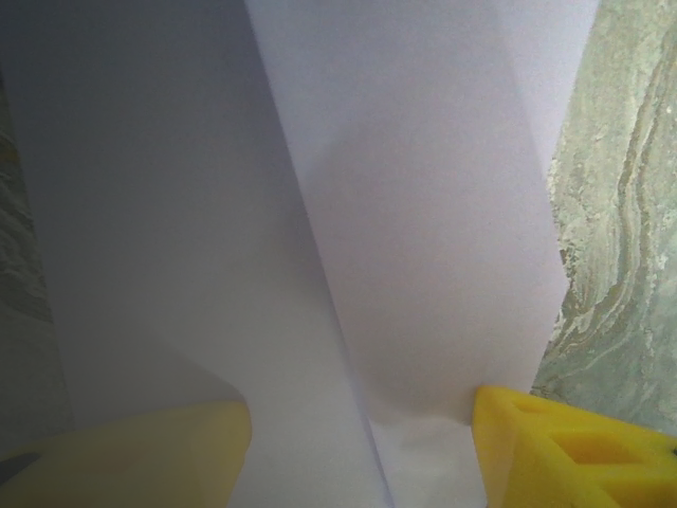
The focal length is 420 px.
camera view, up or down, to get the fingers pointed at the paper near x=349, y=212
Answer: up
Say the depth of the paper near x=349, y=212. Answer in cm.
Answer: 7.1 cm
